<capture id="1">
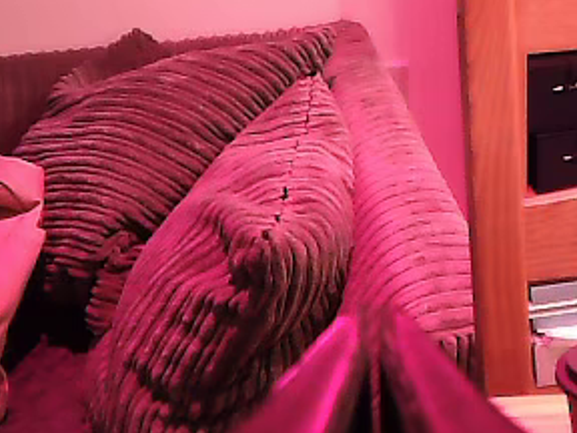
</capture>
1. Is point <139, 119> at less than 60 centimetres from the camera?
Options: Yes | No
No
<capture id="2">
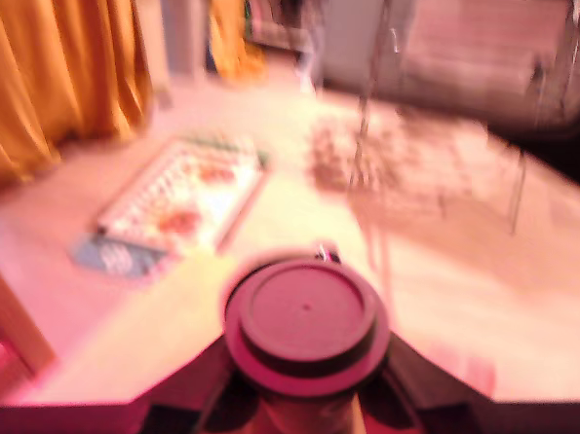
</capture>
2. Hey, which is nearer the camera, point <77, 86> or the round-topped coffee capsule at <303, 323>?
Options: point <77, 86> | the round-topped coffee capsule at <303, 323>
the round-topped coffee capsule at <303, 323>
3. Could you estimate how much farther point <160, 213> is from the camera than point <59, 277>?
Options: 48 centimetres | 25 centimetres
25 centimetres
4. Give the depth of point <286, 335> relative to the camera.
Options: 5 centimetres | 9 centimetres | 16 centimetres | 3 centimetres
9 centimetres
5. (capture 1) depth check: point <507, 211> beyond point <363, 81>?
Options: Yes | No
No
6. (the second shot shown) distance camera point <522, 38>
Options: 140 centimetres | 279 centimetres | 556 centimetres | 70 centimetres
140 centimetres
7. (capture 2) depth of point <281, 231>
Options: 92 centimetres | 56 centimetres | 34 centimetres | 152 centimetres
152 centimetres
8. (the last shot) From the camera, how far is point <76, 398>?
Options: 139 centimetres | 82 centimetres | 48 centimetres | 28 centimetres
28 centimetres
